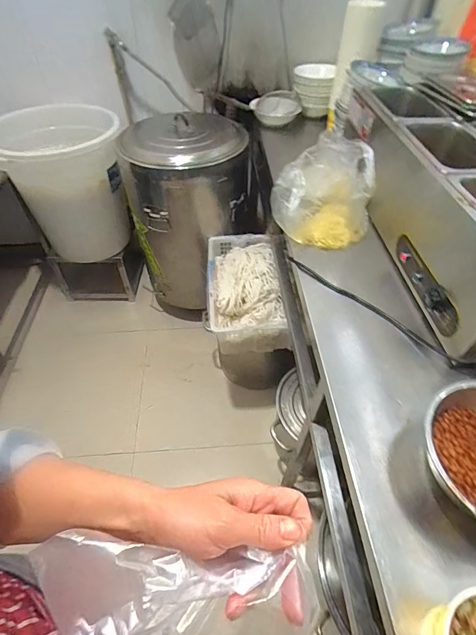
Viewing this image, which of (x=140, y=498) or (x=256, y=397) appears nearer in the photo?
(x=140, y=498)

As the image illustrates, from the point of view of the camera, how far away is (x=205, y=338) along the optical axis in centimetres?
163.6

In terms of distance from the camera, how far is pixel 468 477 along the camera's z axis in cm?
49.2

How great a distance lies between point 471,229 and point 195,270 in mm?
1025

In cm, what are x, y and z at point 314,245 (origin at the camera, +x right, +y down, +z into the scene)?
(19.2, -18.1, 87.0)

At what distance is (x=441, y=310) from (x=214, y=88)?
119.5 centimetres

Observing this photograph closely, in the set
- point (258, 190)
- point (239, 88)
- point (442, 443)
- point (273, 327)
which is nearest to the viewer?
point (442, 443)

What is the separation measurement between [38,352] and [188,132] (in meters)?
1.268

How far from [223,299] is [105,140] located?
2.204ft

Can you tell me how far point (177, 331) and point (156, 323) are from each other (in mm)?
128

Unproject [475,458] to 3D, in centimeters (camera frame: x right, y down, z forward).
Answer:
(34.8, 20.7, 50.6)

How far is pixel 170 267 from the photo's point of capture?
1.510 meters

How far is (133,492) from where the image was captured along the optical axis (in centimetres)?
26.2

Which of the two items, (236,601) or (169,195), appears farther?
(169,195)

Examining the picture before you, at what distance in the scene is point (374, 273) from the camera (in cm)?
92.0

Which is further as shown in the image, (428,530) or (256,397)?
(256,397)

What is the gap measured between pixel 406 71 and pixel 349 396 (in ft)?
3.239

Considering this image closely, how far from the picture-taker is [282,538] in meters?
0.234

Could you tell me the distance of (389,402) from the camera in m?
0.702

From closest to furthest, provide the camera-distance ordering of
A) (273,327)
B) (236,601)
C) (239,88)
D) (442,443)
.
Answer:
(236,601), (442,443), (273,327), (239,88)

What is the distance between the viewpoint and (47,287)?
1.913 m

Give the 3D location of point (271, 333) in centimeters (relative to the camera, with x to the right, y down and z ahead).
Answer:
(10.7, 5.1, 109.7)

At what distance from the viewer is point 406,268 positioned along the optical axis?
76.8cm
